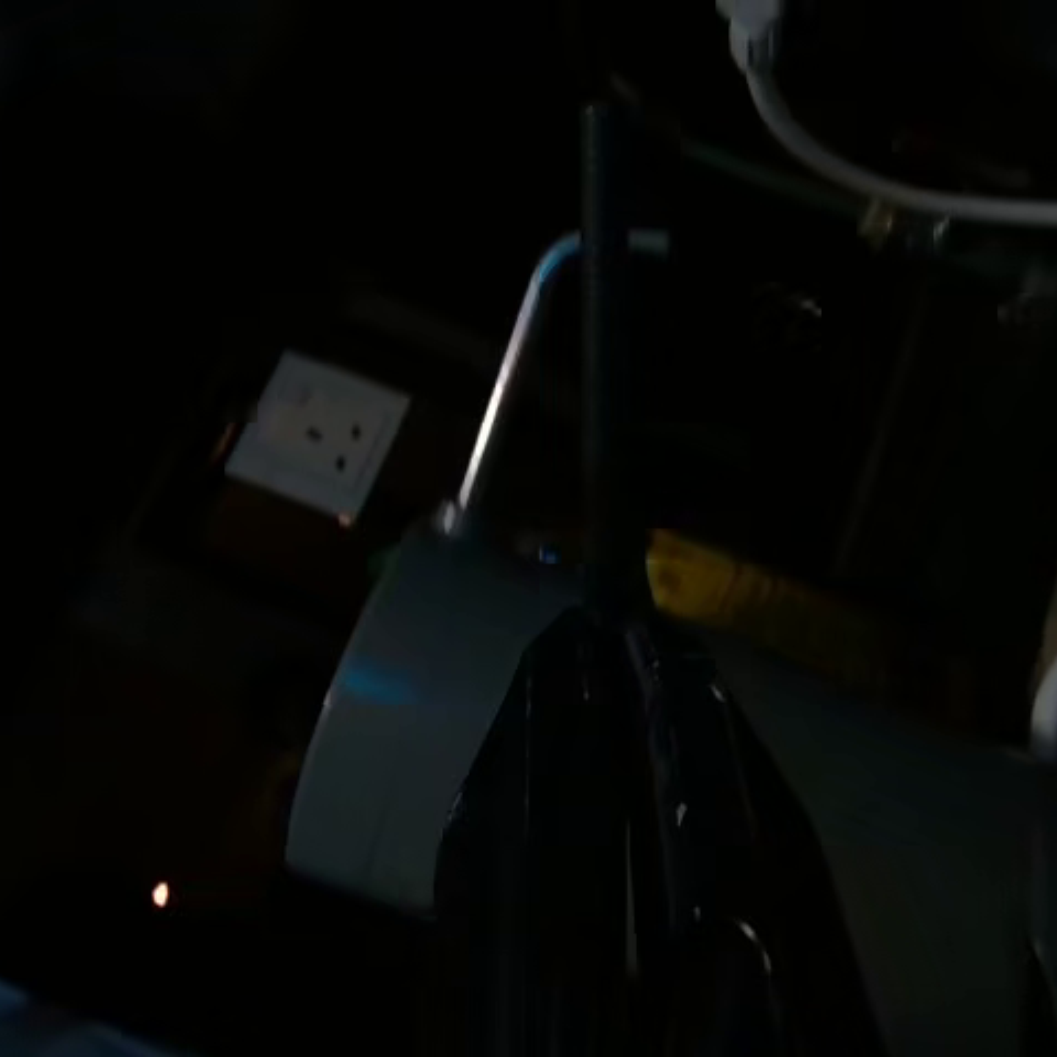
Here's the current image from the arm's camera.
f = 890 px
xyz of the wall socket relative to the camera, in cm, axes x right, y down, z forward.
[-12.9, -5.0, 50.6]
